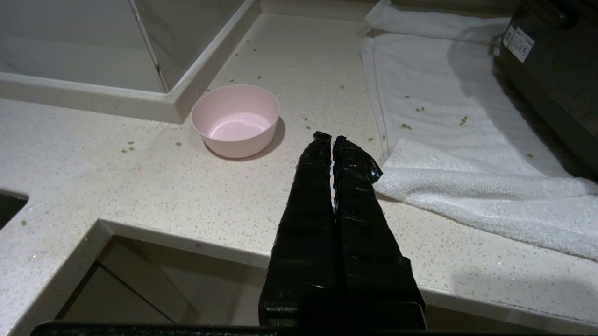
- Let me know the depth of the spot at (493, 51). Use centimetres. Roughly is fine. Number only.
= 56
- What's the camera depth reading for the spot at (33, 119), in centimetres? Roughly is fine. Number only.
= 47
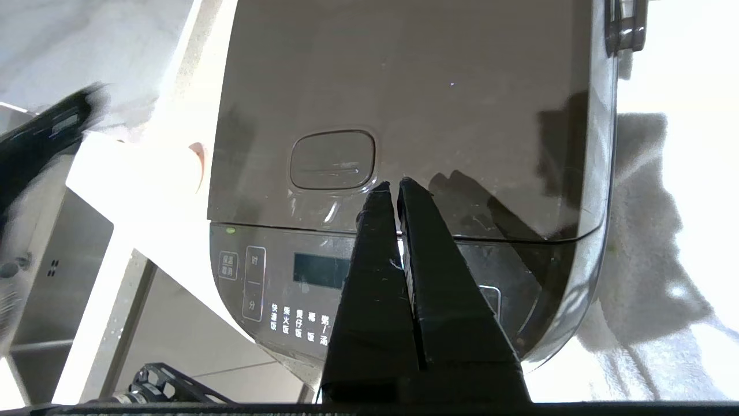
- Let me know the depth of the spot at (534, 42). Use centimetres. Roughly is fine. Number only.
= 15
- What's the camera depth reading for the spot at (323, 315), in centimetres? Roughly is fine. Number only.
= 20
